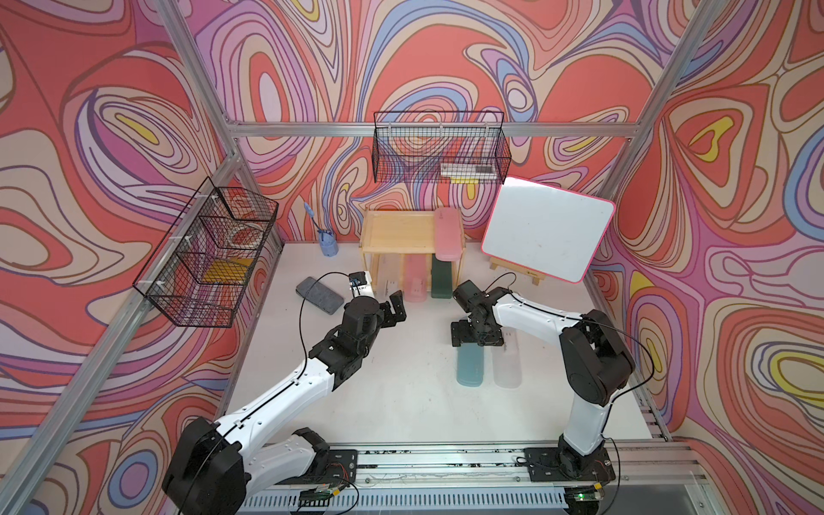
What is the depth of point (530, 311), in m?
0.60
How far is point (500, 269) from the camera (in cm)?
114.7
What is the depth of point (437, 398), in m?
0.85
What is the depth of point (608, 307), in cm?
109.0
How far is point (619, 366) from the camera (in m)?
0.51
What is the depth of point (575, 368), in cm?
50.4
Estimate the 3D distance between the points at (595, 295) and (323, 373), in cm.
96.9
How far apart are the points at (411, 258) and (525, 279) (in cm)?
41.1
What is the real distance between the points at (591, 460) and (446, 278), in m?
0.61
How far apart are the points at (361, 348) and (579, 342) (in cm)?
39.2
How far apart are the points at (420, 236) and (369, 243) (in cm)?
15.7
